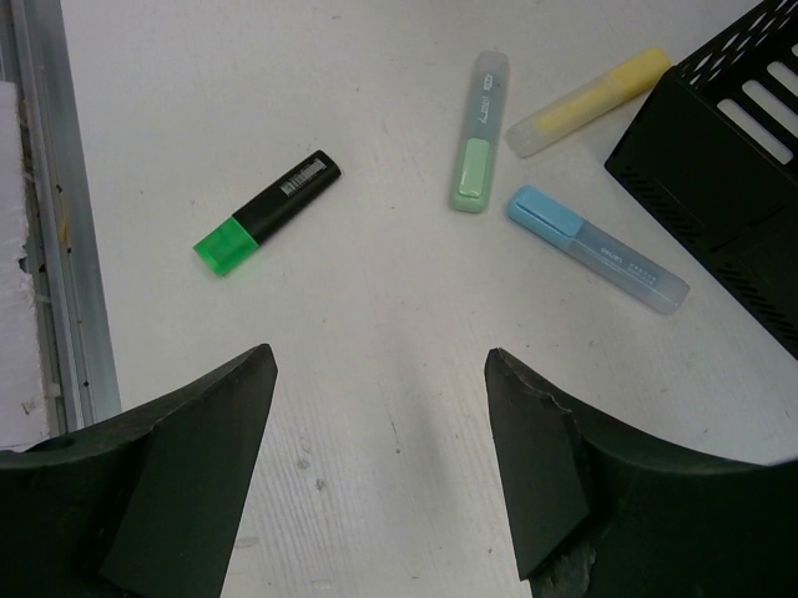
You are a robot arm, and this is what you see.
required lateral move for the green-and-black highlighter at 266,212 ... left
approach-axis distance from fingertips to the green-and-black highlighter at 266,212 ... 15.9 cm
the pale green highlighter at 475,143 horizontal side vs hand ... right
forward reach from the fingertips to the blue highlighter at 596,247 ... 13.1 cm
tool tip to the yellow highlighter at 592,97 along axis ... 22.6 cm
